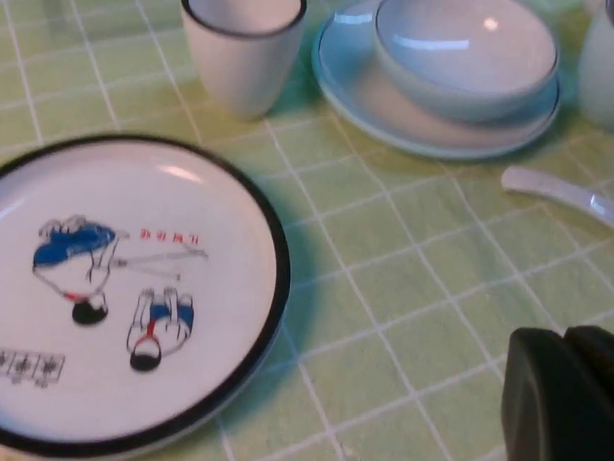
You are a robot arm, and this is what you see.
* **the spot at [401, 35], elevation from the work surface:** 1.4in.
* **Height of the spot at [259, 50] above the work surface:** 2.8in.
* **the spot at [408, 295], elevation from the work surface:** 0.0in.
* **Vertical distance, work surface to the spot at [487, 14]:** 1.5in.
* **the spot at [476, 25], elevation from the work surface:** 1.2in.
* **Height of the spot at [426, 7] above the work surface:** 1.7in.
